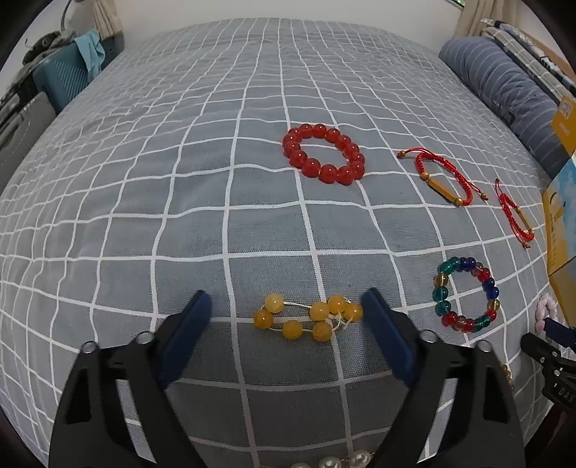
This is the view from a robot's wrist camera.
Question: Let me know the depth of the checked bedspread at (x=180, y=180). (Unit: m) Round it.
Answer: 0.15 metres

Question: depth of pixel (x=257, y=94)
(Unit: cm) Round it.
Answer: 24 centimetres

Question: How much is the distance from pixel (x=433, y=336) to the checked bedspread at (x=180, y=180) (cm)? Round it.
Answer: 18 centimetres

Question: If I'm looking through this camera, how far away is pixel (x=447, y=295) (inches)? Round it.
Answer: 4 inches

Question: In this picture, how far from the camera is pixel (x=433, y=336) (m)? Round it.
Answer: 0.07 metres

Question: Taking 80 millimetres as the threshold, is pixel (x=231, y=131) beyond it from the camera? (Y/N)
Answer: Y

